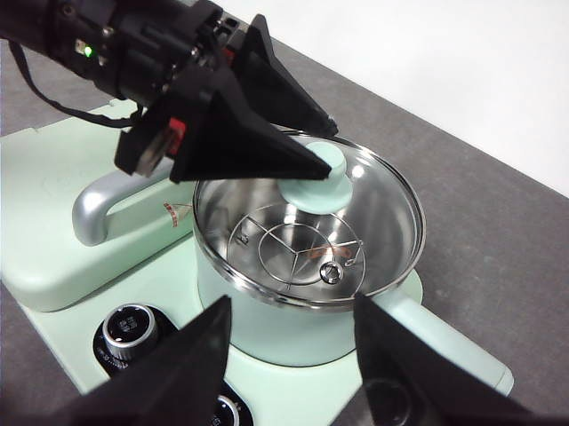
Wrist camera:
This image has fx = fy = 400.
(1) is the knob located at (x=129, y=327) down or up from the lid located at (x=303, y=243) in the frame
Options: down | up
Solution: down
(2) Does the knob have to shift right or left so it's in the horizontal middle of the photo?
Options: right | left
Solution: right
(3) In the picture, would the knob be moved right or left to get to the lid?
Options: left | right
Solution: right
